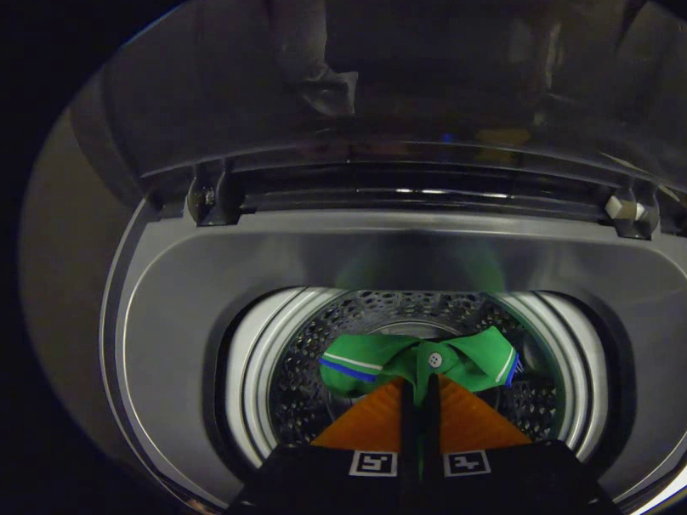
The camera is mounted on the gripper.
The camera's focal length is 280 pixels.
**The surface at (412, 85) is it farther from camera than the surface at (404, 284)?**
no

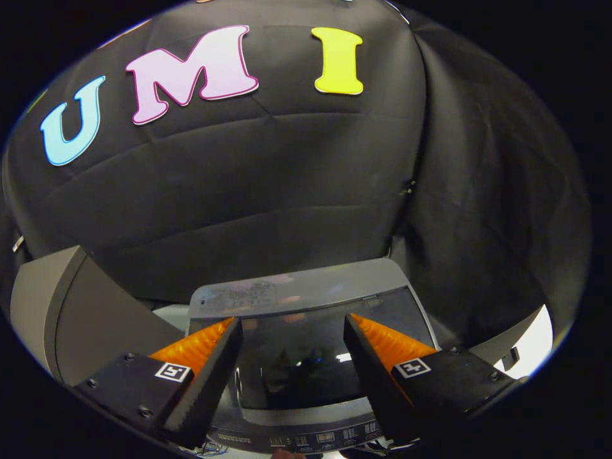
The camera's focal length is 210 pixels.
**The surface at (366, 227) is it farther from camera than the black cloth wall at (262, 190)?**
yes

